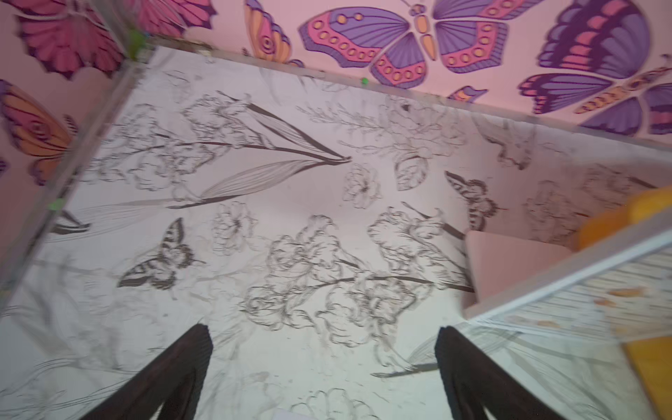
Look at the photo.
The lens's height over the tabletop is 0.291 m.
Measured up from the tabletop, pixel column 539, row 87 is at 0.032 m.
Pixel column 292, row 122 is 0.000 m above the tabletop.
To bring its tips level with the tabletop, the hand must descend 0.184 m.
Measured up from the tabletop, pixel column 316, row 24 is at 0.054 m.
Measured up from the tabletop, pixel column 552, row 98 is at 0.019 m.
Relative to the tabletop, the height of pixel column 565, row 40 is 0.098 m.
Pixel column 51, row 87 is 0.017 m above the tabletop.
